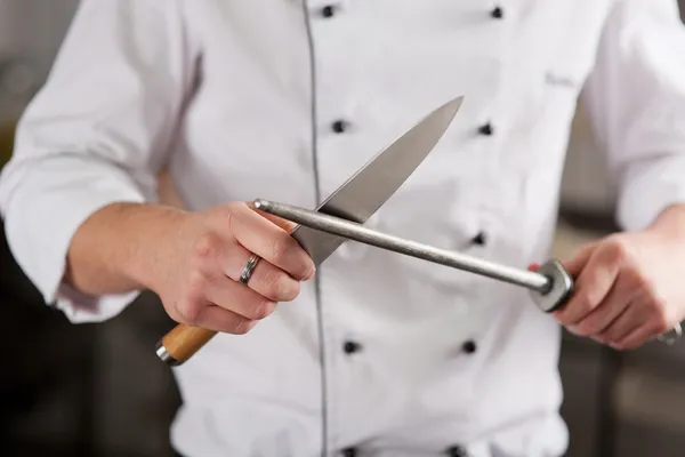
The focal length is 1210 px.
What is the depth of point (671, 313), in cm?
90.5
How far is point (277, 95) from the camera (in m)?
0.933
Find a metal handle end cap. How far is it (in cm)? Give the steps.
Location: (555, 287)
Edge pixels: (548, 312), (558, 262)
Size in pixels = √((558 - 548)² + (312 - 262)²) = 51 px
True size ≈ 3.7 cm
Depth = focal length × true size / size in pixels = 1210 × 3.7 / 51 = 87.8 cm
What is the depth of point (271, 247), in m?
0.739
